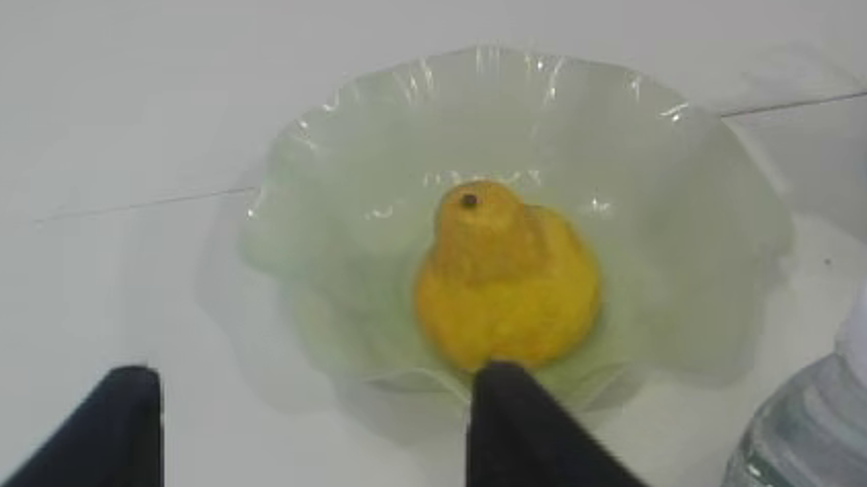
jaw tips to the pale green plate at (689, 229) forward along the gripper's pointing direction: 29.9 centimetres.
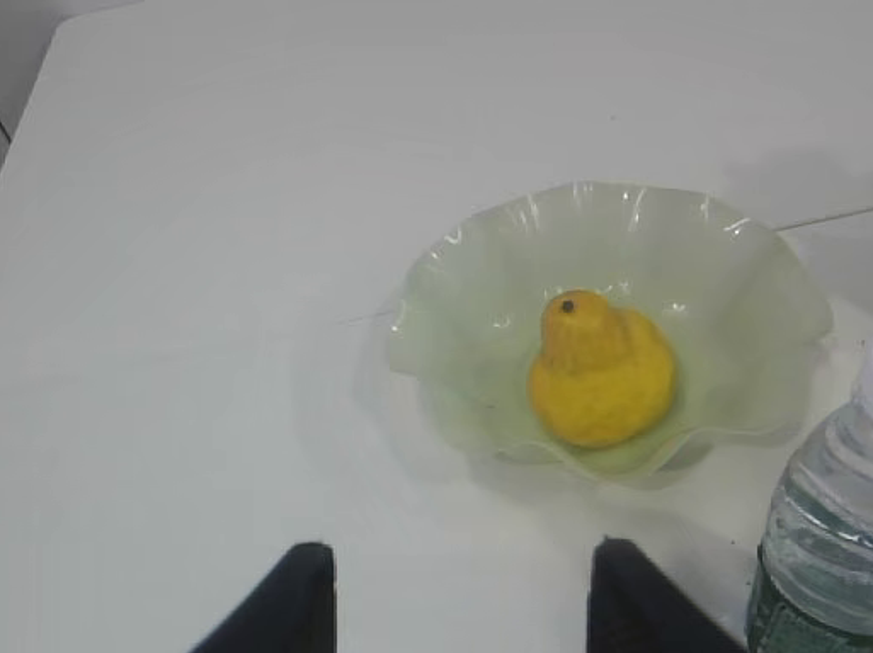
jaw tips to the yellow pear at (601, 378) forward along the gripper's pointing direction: 26.9 centimetres.
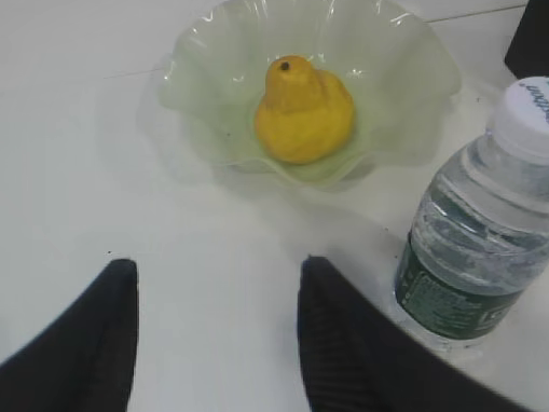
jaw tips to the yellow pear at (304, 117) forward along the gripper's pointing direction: 25.3 centimetres.
